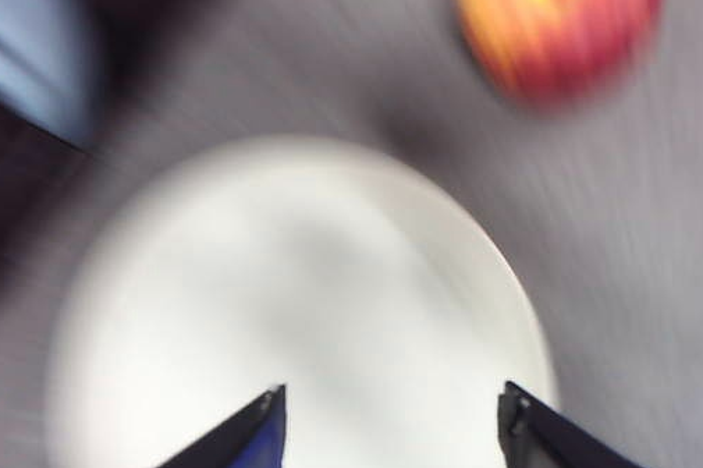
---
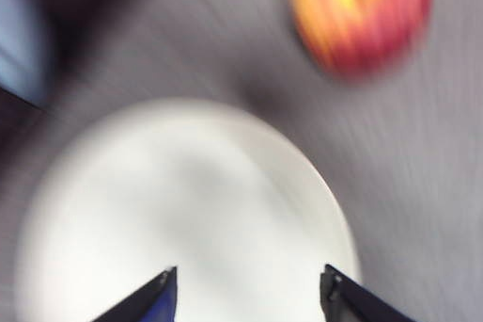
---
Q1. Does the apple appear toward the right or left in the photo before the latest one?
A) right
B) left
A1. A

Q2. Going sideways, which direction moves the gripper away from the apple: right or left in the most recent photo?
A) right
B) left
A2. B

